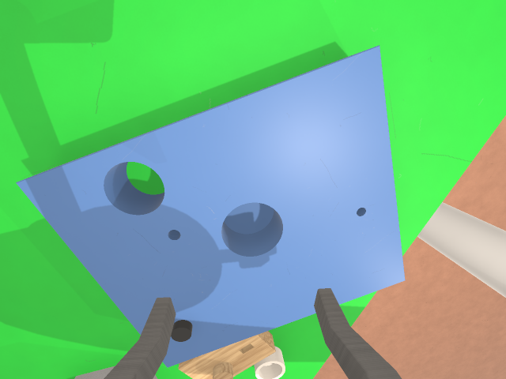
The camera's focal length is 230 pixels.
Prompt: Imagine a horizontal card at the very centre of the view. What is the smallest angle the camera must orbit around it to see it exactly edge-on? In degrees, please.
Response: around 68 deg

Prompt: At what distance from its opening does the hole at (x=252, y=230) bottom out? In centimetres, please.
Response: around 3.0 centimetres

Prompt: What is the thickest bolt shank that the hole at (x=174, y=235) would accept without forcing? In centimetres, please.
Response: around 0.8 centimetres

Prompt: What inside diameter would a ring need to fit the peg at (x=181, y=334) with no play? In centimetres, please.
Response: around 1.5 centimetres

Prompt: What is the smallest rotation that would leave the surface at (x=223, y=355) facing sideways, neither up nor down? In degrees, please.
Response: around 90 deg

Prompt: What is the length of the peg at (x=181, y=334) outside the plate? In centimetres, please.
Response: around 0.7 centimetres

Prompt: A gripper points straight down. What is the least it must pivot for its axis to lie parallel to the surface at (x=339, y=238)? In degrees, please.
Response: around 90 deg

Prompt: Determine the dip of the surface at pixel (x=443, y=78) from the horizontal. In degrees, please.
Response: around 0 deg

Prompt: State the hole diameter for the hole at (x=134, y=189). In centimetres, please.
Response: around 3.4 centimetres

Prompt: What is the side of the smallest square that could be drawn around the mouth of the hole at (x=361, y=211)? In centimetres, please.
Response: around 0.7 centimetres

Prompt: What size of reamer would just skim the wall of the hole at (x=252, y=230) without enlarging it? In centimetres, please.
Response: around 4.3 centimetres

